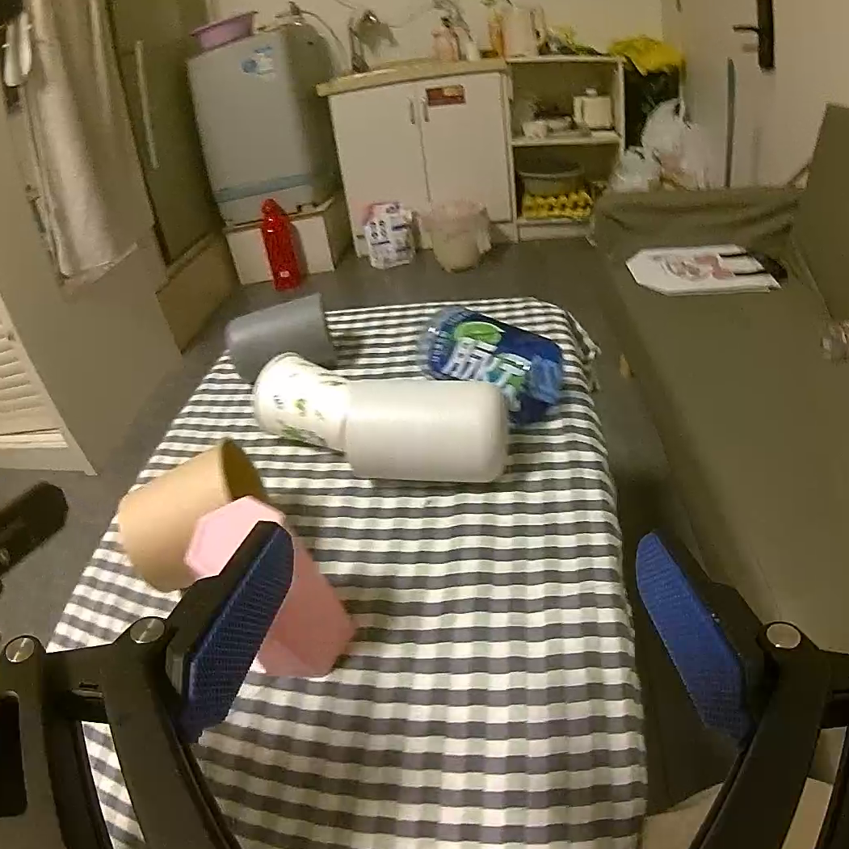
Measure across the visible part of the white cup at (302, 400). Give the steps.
True size ≈ 6.2 cm
Edges: (293, 440), (312, 363)
Size in the image = √((312 − 293)² + (440 − 363)²) = 79 px
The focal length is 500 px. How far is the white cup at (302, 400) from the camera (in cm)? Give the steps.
Depth = focal length × true size / size in the image = 500 × 6.2 / 79 = 39.2 cm
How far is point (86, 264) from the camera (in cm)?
106.5
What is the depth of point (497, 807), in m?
0.17
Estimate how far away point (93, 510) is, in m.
1.01
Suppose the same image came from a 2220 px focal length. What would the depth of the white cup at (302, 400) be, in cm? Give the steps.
Depth = focal length × true size / size in the image = 2220 × 6.2 / 79 = 174.2 cm
